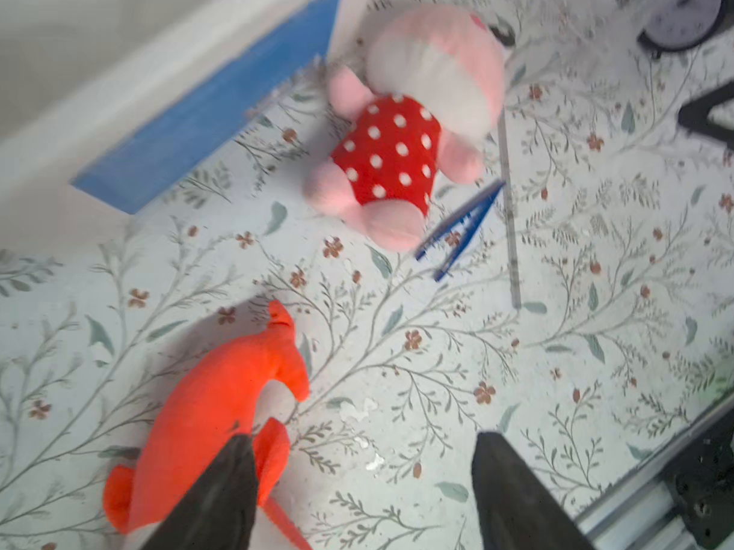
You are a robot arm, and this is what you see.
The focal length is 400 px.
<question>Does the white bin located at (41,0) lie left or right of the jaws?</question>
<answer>Confirmed: left.</answer>
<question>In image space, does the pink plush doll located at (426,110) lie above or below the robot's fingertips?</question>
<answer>In the shot, the pink plush doll located at (426,110) is above the robot's fingertips.</answer>
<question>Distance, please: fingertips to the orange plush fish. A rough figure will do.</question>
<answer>Approximately 188 mm.</answer>
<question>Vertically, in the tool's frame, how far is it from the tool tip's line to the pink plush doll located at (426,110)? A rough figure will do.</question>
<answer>I'd say 27 mm up.</answer>
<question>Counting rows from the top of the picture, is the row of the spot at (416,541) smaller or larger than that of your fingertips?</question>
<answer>The row number is larger for the spot at (416,541).</answer>
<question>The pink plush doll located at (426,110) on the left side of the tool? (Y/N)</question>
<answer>N.</answer>
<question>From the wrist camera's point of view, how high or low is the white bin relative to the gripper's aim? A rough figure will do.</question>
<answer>Should be 94 mm up.</answer>
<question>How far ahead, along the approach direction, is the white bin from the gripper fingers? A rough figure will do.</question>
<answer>It's 294 mm.</answer>
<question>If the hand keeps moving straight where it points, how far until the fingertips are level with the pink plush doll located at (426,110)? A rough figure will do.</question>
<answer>The pink plush doll located at (426,110): 233 mm.</answer>
